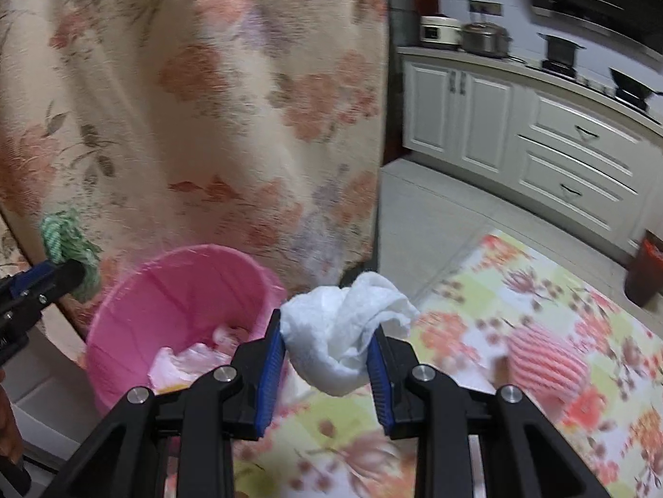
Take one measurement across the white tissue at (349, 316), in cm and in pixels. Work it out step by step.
Real span ≈ 5.5 cm
Edges: (297, 372), (386, 278)
Apparent span = √((386 − 297)² + (372 − 278)²) = 129 px
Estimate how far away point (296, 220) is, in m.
0.45
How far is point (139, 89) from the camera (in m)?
0.26
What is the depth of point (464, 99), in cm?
135.8
